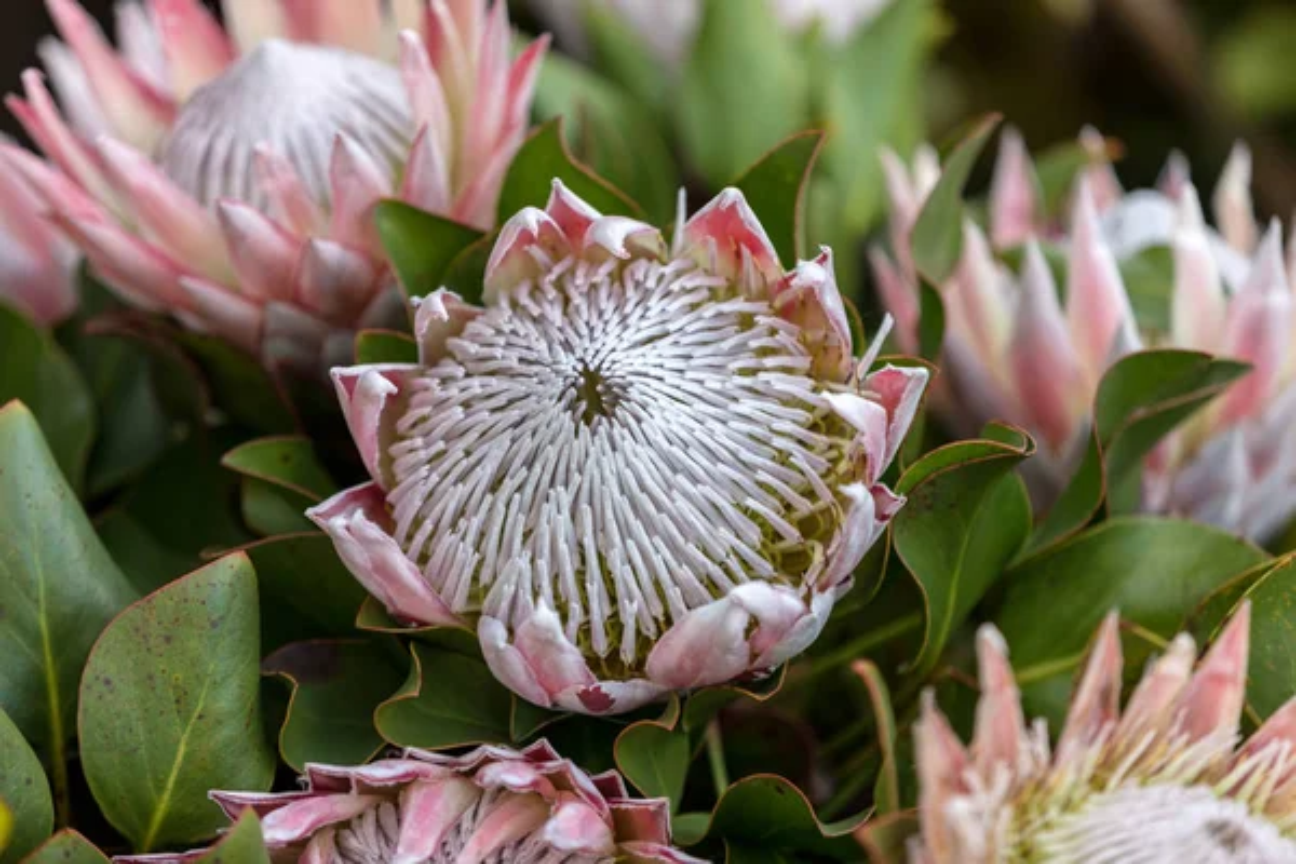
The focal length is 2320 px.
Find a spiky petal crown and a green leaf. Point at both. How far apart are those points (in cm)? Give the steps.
Spiky petal crown: pixel (623, 456), depth ≈ 53.4 cm
Green leaf: pixel (176, 707), depth ≈ 55.4 cm
Gap in the image plane ≈ 12.3 cm
Depth gap = 55.4 − 53.4 = 2.0 cm
Straight-line distance = √(gap in the image plane² + depth gap²) = √(12.3² + 2.0²) = 12.5 cm
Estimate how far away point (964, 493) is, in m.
0.565
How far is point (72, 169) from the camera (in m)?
0.651
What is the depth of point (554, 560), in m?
0.537
